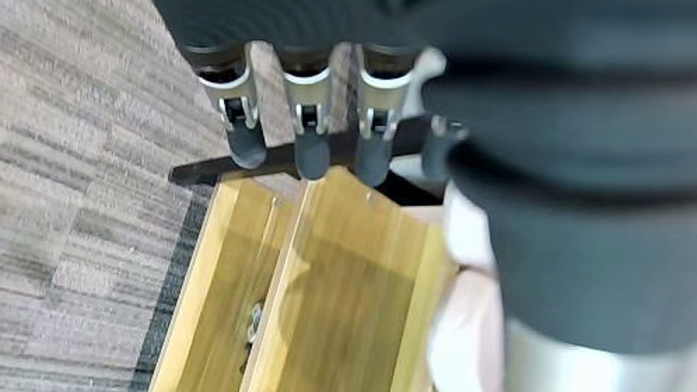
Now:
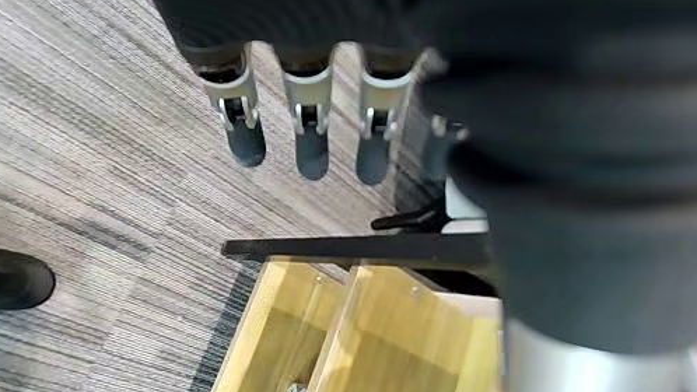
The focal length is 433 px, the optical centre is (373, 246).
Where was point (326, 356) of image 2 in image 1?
[282, 268]
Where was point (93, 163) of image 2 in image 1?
[10, 82]
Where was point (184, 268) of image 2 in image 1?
[129, 197]
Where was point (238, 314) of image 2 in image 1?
[193, 242]
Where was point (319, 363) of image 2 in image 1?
[276, 276]
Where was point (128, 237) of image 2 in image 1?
[62, 164]
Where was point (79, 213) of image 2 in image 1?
[1, 139]
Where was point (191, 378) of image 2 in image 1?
[151, 309]
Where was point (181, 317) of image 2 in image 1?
[133, 248]
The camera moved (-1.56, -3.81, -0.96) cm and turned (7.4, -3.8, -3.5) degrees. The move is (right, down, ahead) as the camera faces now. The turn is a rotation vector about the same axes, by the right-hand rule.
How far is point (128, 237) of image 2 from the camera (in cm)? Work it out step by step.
Match in image 1: (62, 164)
Lens distortion: small
With the camera's turn undone = (62, 164) rotated by (-7.4, 3.8, 3.5) degrees = (112, 206)
Parallax in y = 206 - 237 = -31 px
Pixels from centre = 206 - 246 = -40 px
Depth = (focal length × move down - pixels from centre × move ahead) / parallax = (433 × (-3.81) - (-40) × (-0.96)) / (-31) = (-1649.73 - 38.4) / (-31) = -1688.13 / (-31) = 54.5 cm
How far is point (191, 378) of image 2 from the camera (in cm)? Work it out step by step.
Match in image 1: (151, 309)
Lens distortion: small
With the camera's turn undone = (151, 309) rotated by (-7.4, 3.8, 3.5) degrees = (176, 352)
Parallax in y = 352 - 378 = -26 px
Pixels from centre = 352 - 246 = 106 px
Depth = (focal length × move down - pixels from centre × move ahead) / parallax = (433 × (-3.81) - 106 × (-0.96)) / (-26) = (-1649.73 - (-101.76)) / (-26) = -1547.97 / (-26) = 59.5 cm
